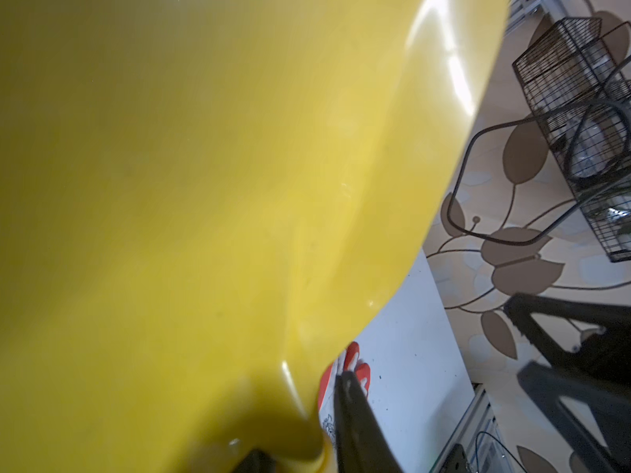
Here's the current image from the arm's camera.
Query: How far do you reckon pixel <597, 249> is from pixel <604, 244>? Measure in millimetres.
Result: approximately 134 mm
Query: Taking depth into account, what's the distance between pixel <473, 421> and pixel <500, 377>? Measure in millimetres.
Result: approximately 139 mm
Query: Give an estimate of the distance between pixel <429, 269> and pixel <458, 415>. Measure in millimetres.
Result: approximately 298 mm
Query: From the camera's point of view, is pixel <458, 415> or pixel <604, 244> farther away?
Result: pixel <458, 415>
